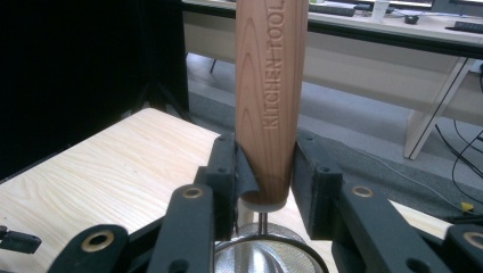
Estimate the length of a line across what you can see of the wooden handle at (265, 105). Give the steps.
Actual size ≈ 2.3 cm
Edge pixels: (236, 105), (299, 105)
Size in pixels = 299 − 236 = 63 px
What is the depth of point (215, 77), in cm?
241.9
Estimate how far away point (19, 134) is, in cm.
89.4
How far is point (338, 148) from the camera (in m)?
1.662
